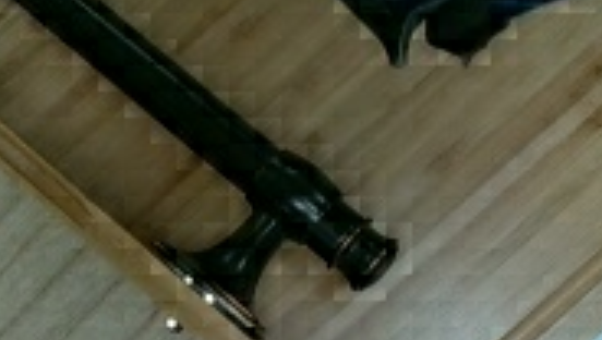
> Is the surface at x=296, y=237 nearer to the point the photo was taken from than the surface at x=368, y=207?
yes
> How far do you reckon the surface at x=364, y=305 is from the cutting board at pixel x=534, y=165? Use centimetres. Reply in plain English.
roughly 9.3cm
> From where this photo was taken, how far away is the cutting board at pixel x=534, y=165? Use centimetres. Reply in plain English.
Maybe 43.4cm.
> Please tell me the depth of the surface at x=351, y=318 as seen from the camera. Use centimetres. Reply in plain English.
Its depth is about 42.3cm.
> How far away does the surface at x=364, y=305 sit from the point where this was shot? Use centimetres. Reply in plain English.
Estimated at 42.4cm.
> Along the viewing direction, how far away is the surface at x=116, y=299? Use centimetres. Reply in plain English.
That's 42.1cm.
